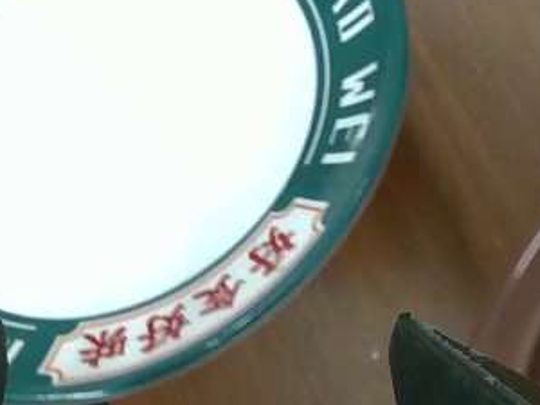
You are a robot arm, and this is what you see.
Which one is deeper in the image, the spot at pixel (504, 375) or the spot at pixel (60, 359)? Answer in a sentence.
The spot at pixel (60, 359) is deeper.

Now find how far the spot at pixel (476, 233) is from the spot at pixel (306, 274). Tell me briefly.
About 7.2 inches, straight-line.

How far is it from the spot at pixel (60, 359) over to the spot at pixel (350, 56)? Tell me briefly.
Looks like 4.6 inches.

